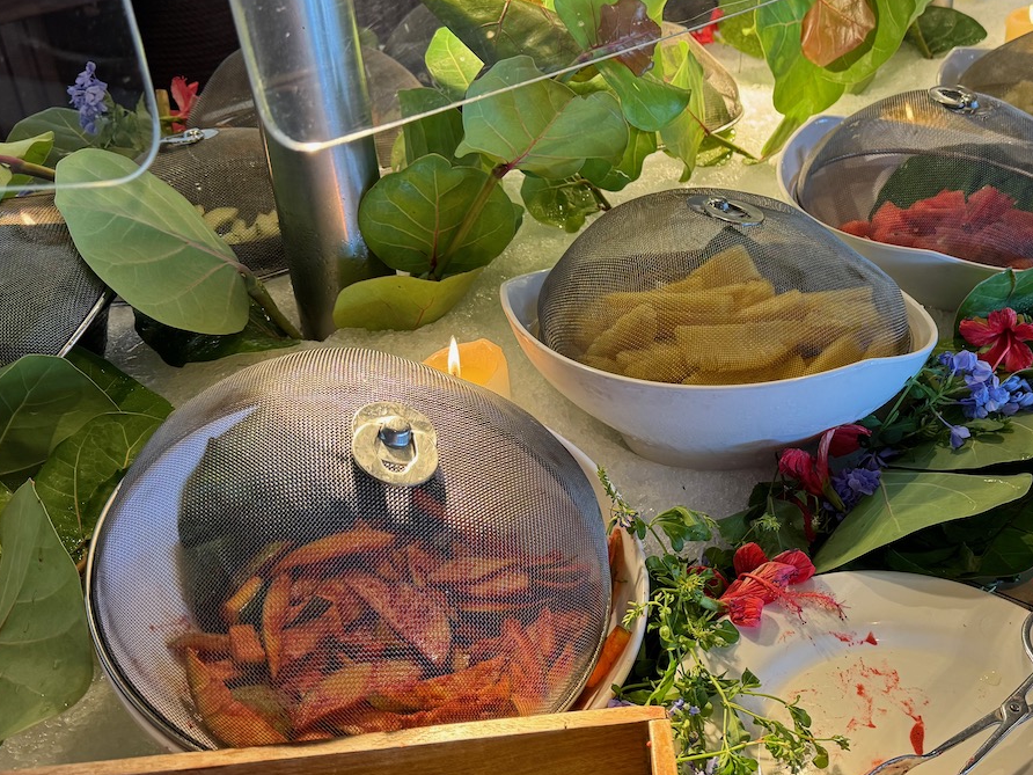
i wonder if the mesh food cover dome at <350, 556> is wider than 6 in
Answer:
Yes
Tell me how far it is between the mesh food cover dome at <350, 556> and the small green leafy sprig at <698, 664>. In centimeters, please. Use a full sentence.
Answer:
The small green leafy sprig at <698, 664> lies at a distance from the mesh food cover dome at <350, 556> of about 20.6 cm.
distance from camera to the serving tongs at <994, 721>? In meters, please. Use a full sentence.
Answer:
The camera sees the serving tongs at <994, 721> at a depth of 0.886 m.
